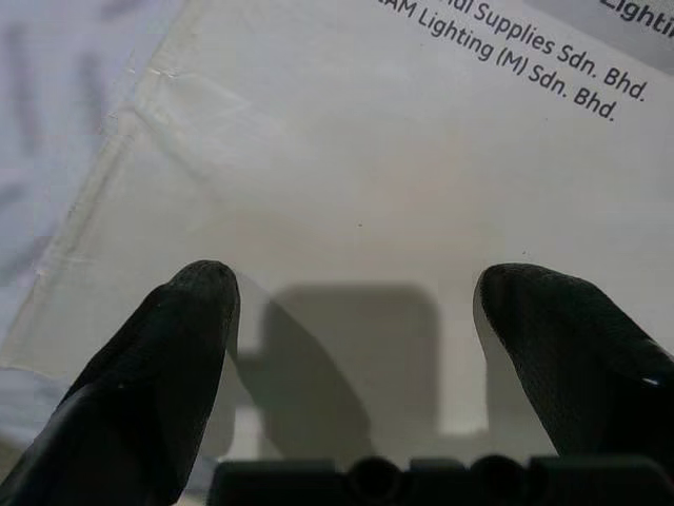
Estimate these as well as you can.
Camera-to-point <20, 233> range?
0.113 m.

Find the distance between point <382, 19> and the camera.
0.117 m.

Find the distance between point <20, 233> and point <382, 19>.
0.113 m.

Distance of point <648, 265> from the lens?
0.112 m.

